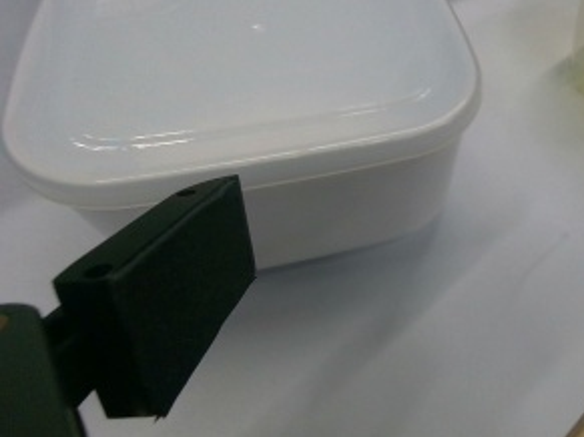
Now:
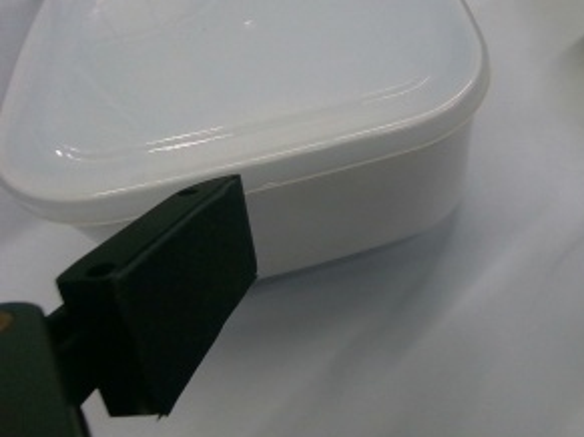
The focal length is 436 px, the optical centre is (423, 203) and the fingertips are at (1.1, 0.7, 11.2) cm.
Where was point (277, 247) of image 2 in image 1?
[272, 243]
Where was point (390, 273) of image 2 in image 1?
[374, 273]
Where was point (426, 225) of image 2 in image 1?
[411, 229]
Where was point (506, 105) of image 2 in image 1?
[487, 120]
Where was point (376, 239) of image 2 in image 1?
[363, 239]
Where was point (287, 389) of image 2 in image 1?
[276, 385]
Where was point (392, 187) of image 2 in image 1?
[382, 193]
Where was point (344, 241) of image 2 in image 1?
[333, 240]
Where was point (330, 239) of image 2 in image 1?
[320, 237]
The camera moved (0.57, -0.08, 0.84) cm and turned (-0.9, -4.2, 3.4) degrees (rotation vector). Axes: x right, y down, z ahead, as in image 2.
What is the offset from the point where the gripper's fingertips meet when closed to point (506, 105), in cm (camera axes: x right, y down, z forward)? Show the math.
Match in image 1: (487, 120)
Lens distortion: small
Without the rotation = (487, 120) rotated by (0.9, 4.2, -3.4) degrees = (515, 107)
Disparity in x = 515 - 506 = 9 px, too small to triangulate
Depth: about 19.2 cm
Right of the camera = (x - centre x) * depth / focal length = (506 - 423) * 19.2 / 436 = 3.7 cm
Down from the camera = (y - centre y) * depth / focal length = (105 - 203) * 19.2 / 436 = -4.3 cm
Offset = (right, down, depth) - fingertips = (3.7, -4.3, 19.2) - (1.1, 0.7, 11.2) = (2.6, -5.0, 8.0) cm
Would the fingertips close on that exact spot? no
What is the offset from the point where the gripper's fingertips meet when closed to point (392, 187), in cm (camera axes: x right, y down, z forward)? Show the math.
Match in image 1: (382, 193)
Lens distortion: small
Without the rotation = (382, 193) rotated by (0.9, 4.2, -3.4) degrees = (413, 188)
Disparity in x = 413 - 392 = 21 px
Pixels from centre = 413 - 423 = -10 px
Depth = (focal length * move right - pixels from centre * move ahead) / disparity = (436 * 0.57 - (-10) * 0.84) / 21 = (248.52 - (-8.4)) / 21 = 256.92 / 21 = 12.2 cm
Right of the camera = (x - centre x) * depth / focal length = (392 - 423) * 12.2 / 436 = -0.9 cm
Down from the camera = (y - centre y) * depth / focal length = (187 - 203) * 12.2 / 436 = -0.4 cm
Offset = (right, down, depth) - fingertips = (-0.9, -0.4, 12.2) - (1.1, 0.7, 11.2) = (-2.0, -1.1, 1.0) cm
Would the fingertips close on that exact spot? maybe
